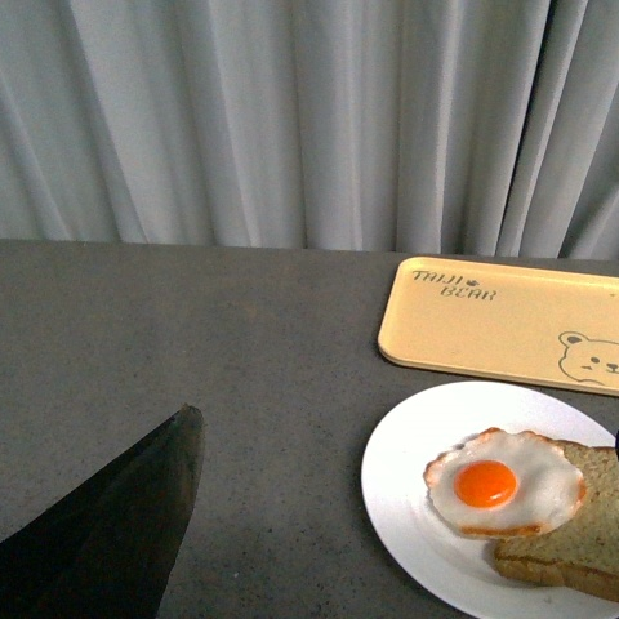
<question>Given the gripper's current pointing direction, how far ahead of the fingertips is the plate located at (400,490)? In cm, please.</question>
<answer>17.6 cm</answer>
